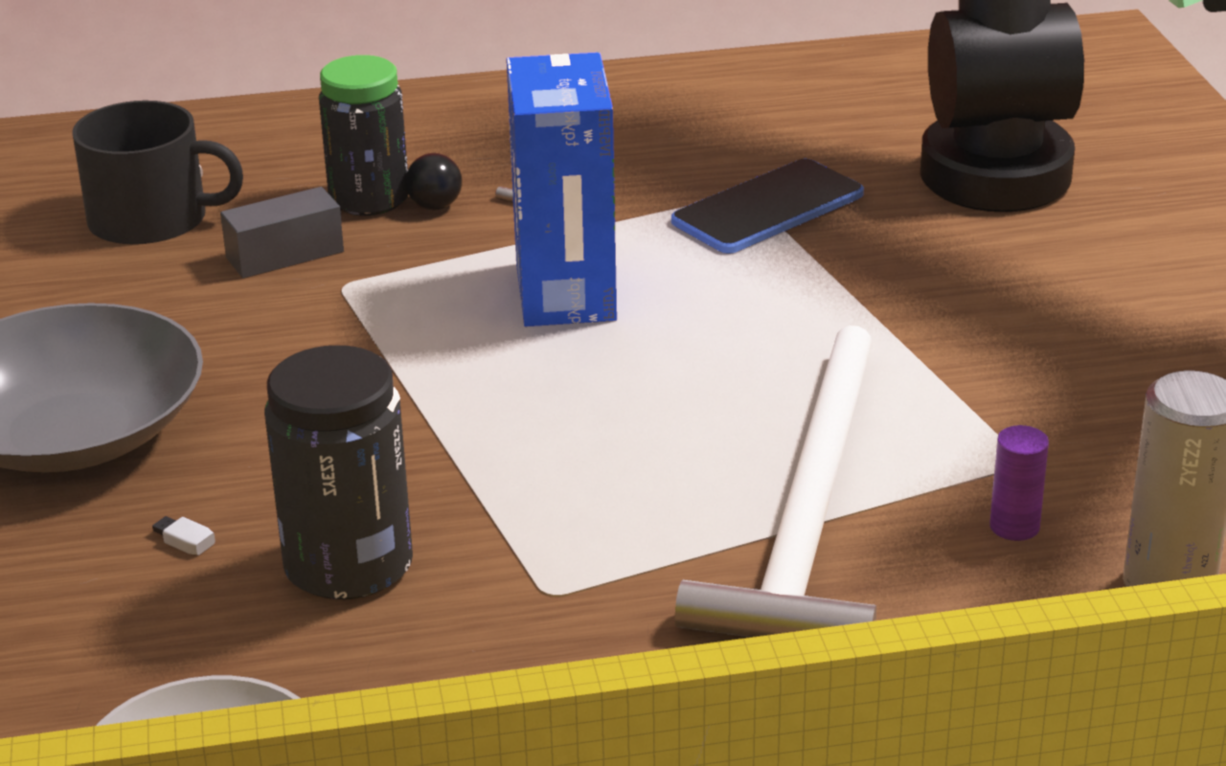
Along the camera's viewing axis, the hammer @ <796, 525> is 1.3 metres out.
The camera is separated from the box @ <562, 188> by 1.5 metres.
The jar @ <363, 134> appears at a camera distance of 1.7 metres.
The image puts the spot at pixel <100, 158> at a depth of 1.6 metres.
The mug @ <146, 178> lies at a distance from the hammer @ <796, 525> of about 0.6 metres.
